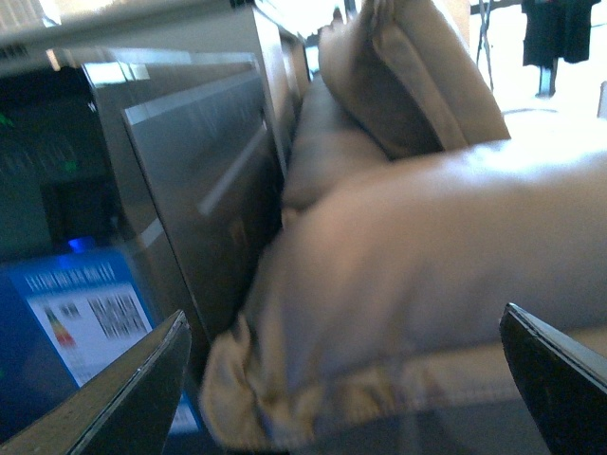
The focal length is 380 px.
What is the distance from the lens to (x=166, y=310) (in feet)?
0.740

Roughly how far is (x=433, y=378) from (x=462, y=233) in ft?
0.288

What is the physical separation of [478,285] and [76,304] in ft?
0.775

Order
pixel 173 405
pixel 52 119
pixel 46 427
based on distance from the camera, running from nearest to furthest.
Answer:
pixel 46 427
pixel 173 405
pixel 52 119

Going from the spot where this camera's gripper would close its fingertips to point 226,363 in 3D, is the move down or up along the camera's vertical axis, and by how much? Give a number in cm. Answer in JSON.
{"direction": "down", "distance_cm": 5.7}

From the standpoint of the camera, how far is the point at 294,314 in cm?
23.5

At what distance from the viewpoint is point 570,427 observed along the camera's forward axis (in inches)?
3.00

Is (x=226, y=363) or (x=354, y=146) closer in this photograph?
(x=226, y=363)

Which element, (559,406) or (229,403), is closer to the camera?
(559,406)

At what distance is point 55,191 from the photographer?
0.202m

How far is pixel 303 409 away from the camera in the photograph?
22.4 centimetres

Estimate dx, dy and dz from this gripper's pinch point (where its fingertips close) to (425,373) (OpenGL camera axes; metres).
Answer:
(0.063, -0.060, -0.120)

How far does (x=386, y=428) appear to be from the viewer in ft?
0.764

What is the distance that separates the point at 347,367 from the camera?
226 mm

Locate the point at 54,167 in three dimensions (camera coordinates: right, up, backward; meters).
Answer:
(-0.132, 0.034, -0.198)

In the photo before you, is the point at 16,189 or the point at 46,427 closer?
the point at 46,427

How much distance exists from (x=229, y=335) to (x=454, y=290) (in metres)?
0.143

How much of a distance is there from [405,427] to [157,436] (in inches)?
7.77

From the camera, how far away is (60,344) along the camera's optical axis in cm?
23.3

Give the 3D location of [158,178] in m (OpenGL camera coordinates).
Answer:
(-0.091, 0.034, -0.237)

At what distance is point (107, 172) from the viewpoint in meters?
0.197

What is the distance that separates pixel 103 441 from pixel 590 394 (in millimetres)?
89

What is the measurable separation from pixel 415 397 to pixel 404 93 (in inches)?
13.63

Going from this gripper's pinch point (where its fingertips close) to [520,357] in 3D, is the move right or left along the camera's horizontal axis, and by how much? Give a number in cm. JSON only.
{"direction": "right", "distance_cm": 4.4}

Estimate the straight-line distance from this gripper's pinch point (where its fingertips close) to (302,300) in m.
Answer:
0.137

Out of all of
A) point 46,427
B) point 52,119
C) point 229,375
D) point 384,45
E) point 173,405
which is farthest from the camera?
point 384,45

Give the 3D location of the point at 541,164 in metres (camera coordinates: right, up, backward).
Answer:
(0.166, 0.047, -0.261)
